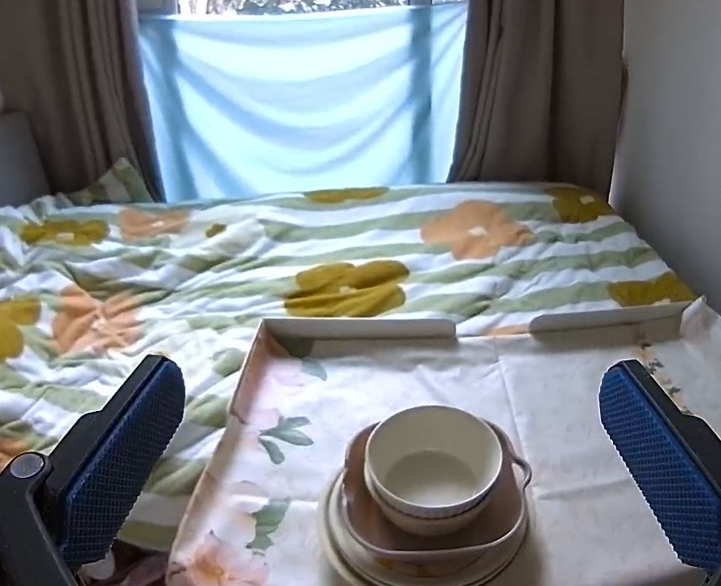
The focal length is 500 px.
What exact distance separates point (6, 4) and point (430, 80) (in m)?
1.605

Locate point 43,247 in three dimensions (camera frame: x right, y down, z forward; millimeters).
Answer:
(-847, -88, 1127)

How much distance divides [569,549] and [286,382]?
15.29 inches

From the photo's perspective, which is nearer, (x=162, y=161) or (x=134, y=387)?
(x=134, y=387)

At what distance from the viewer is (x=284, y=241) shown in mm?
1318

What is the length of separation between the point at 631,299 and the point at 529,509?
742 millimetres

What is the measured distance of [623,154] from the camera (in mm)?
1442

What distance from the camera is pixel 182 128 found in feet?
5.532

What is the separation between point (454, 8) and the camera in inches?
58.11

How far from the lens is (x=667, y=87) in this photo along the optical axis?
1.123m

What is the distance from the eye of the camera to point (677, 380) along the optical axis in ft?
1.805

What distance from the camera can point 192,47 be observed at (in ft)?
5.024

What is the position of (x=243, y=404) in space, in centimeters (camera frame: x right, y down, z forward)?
(-13.8, 13.4, 56.9)

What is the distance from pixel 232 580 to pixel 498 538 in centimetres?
23.9

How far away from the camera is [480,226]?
1.313 m

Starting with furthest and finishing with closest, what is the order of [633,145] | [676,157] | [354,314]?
[633,145] > [676,157] > [354,314]

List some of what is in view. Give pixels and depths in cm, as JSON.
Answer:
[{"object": "brown handled dish", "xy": [478, 533], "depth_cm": 35.8}, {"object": "cream bowl", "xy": [435, 480], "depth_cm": 41.7}, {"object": "worktop", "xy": [564, 413], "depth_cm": 54.1}]

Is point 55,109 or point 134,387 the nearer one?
point 134,387
